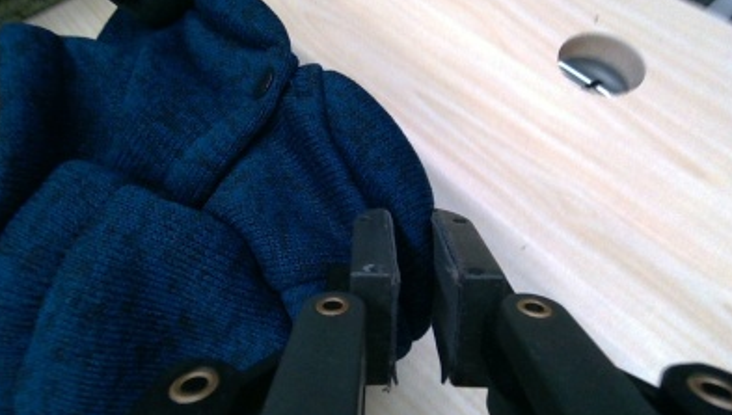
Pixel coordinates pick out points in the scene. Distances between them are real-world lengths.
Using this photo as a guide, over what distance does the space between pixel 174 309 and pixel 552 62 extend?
0.240 metres

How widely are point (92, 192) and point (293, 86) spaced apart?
67 mm

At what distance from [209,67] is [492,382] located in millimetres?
139

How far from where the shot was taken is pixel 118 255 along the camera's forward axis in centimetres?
9.7

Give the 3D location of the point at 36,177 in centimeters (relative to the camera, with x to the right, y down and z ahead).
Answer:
(-10.6, -1.0, 13.0)

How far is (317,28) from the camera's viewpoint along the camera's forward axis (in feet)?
0.850

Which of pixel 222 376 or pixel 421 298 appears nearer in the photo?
pixel 222 376

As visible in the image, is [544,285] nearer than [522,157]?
Yes

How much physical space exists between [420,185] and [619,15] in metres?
0.238

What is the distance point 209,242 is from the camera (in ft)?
0.335

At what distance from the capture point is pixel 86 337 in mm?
90

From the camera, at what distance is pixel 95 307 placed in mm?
92

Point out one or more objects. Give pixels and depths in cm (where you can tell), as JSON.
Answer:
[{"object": "cardigan", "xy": [189, 203]}, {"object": "table", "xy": [626, 203], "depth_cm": 19.7}]

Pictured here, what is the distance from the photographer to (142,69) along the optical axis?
0.497 ft

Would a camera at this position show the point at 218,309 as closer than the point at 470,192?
Yes

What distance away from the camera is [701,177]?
0.202 m

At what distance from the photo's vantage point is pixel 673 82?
23.0cm

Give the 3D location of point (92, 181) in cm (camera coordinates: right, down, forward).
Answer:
(-7.9, -0.8, 11.7)
